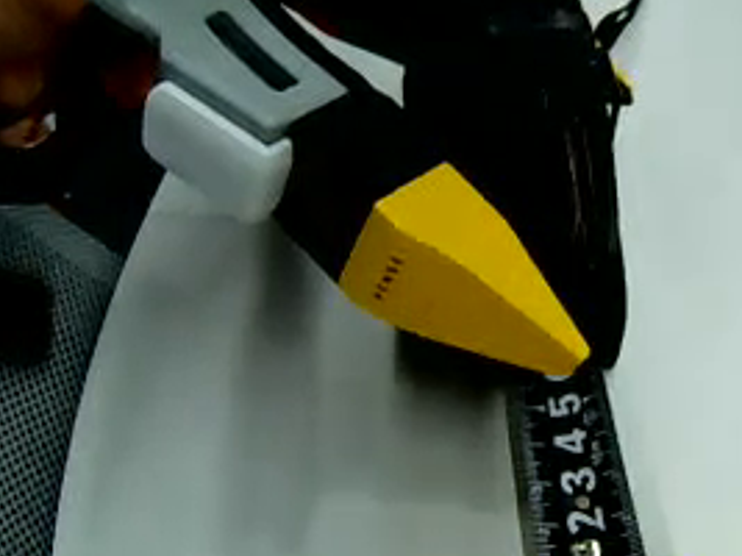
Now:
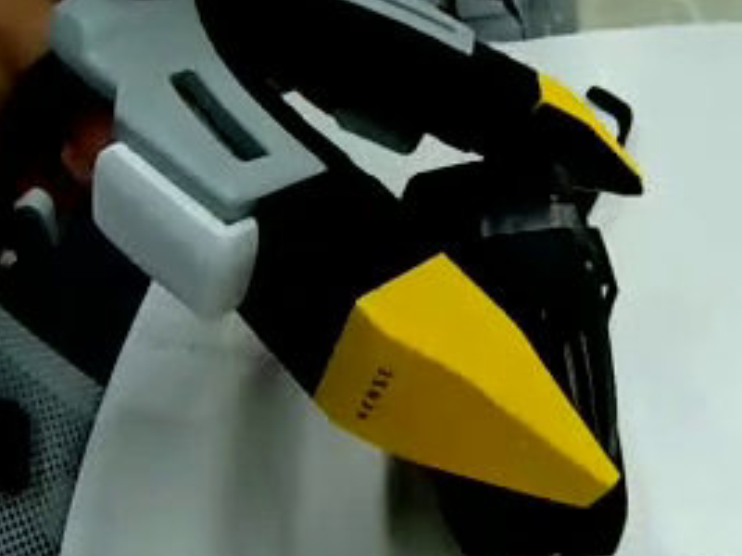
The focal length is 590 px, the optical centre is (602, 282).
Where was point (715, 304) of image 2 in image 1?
[726, 146]
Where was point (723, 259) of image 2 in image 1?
[735, 108]
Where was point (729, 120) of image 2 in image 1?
out of view
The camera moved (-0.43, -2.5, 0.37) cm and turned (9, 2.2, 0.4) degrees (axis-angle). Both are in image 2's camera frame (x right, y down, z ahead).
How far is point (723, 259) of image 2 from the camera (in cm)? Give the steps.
Match in image 1: (735, 108)
Lens distortion: too large to triangulate
Estimated depth: about 23.4 cm
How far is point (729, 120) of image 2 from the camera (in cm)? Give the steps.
Match in image 1: out of view, so can't triangulate
Estimated depth: about 31.7 cm
